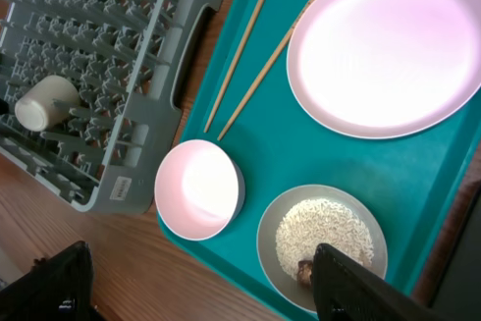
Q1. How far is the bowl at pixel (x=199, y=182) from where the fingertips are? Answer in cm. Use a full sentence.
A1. The bowl at pixel (x=199, y=182) is located 33.3 centimetres from the end effector's fingertips.

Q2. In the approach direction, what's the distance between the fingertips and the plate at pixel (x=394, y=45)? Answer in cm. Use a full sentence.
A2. In the gripper's forward direction, the gap from the tips to the plate at pixel (x=394, y=45) measures 27.3 centimetres.

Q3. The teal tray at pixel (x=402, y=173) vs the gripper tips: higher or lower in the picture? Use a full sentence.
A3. In the picture, the teal tray at pixel (x=402, y=173) appears higher than the gripper tips.

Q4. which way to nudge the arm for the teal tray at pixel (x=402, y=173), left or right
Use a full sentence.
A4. Horizontally, the teal tray at pixel (x=402, y=173) is offset from the gripper to the right.

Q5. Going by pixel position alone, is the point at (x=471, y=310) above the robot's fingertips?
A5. No.

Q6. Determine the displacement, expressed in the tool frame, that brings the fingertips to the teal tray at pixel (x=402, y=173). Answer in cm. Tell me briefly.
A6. You'd move 20.0 centimetres right, 8.7 centimetres down and 20.4 centimetres forward.

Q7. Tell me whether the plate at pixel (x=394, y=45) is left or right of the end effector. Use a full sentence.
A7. In the photo, the plate at pixel (x=394, y=45) is found to the right of the gripper.

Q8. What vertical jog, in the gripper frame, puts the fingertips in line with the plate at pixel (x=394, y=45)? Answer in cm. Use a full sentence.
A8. In the gripper frame, the vertical correction needed to align with the plate at pixel (x=394, y=45) is 2.7 centimetres up.

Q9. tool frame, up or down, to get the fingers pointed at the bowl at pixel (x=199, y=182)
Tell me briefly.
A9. Go down.

